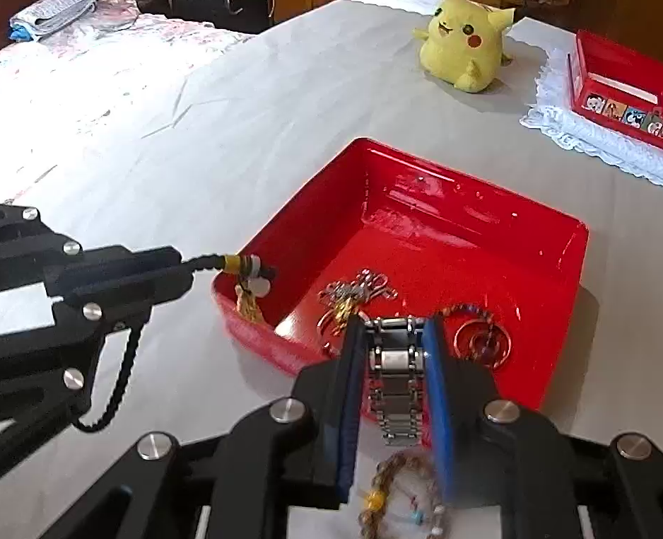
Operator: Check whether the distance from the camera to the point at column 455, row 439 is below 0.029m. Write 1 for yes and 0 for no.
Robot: 0
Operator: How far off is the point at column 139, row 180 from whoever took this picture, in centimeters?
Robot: Maybe 49.2cm.
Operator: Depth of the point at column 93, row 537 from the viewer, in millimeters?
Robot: 52mm, roughly.
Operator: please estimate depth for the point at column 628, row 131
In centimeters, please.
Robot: It's 50.2cm away.
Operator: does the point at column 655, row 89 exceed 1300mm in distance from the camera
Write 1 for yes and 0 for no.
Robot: 0
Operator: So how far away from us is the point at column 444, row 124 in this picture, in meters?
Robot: That's 0.544m.
